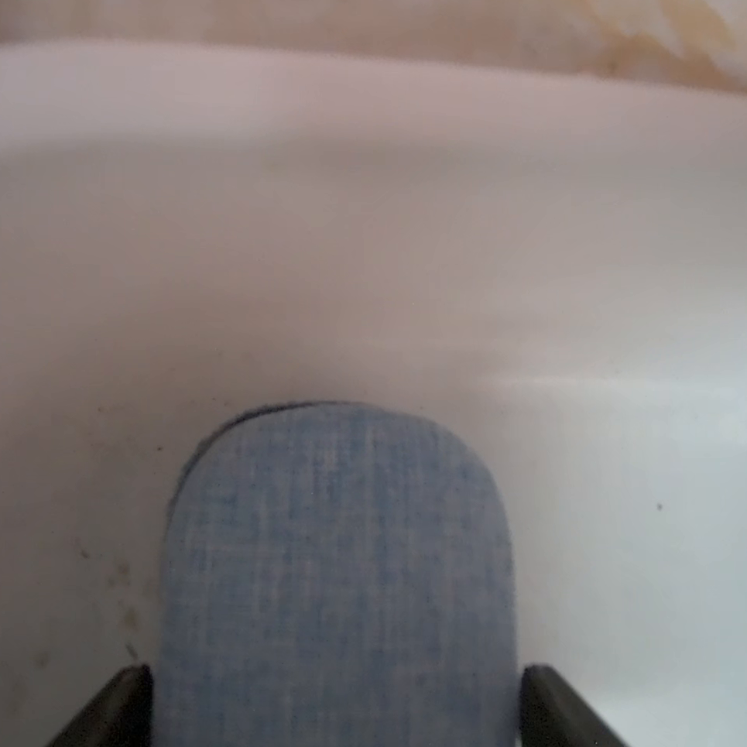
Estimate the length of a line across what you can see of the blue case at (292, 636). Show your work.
True size ≈ 5.6 cm
Edges: (160, 634), (516, 640)
Size in the image = √((516 - 160)² + (640 - 634)²) = 356 px
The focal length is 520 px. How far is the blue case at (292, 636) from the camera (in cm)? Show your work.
Distance = focal length × true size / size in the image = 520 × 5.6 / 356 = 8.2 cm
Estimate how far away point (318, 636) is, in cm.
8.0
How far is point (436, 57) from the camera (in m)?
0.121
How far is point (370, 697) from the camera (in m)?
0.079
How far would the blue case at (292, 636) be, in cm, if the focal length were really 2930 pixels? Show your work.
Distance = focal length × true size / size in the image = 2930 × 5.6 / 356 = 46.1 cm
